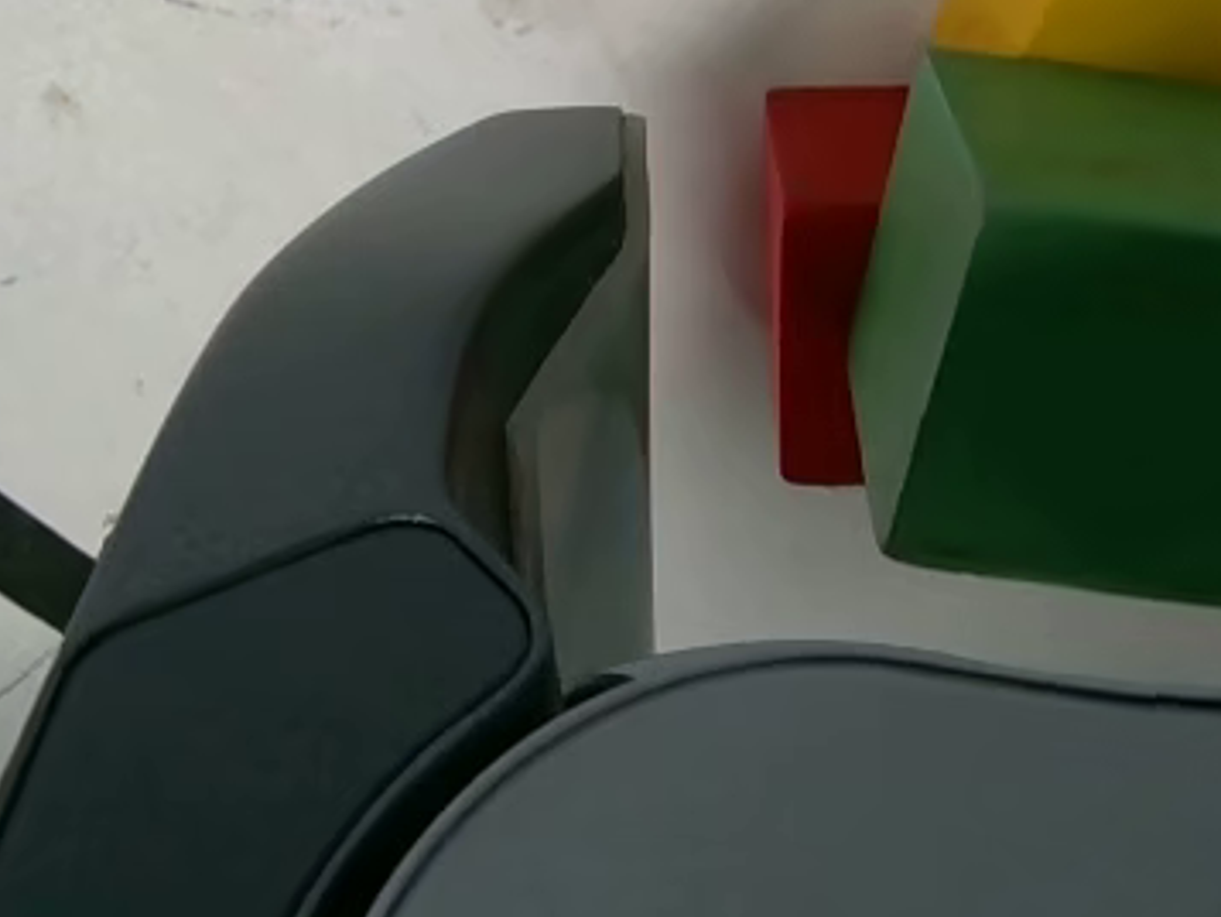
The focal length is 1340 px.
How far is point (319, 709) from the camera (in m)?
0.068
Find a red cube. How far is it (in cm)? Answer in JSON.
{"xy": [819, 275], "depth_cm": 16.3}
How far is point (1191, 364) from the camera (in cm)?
12.0
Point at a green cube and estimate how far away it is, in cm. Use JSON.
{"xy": [1140, 343], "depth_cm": 11.9}
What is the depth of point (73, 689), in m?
0.070
